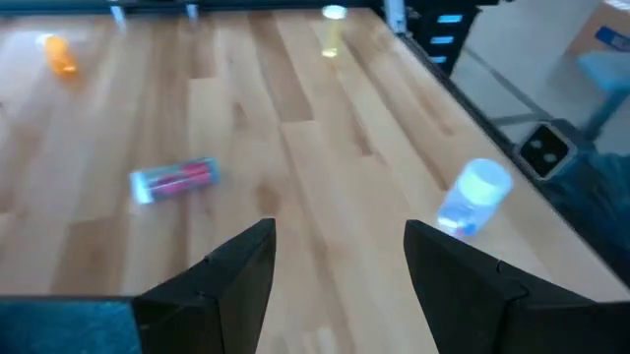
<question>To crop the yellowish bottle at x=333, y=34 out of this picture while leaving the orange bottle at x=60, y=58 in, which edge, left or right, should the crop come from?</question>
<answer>right</answer>
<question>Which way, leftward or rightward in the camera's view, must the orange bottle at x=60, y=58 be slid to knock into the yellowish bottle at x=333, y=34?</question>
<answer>rightward</answer>
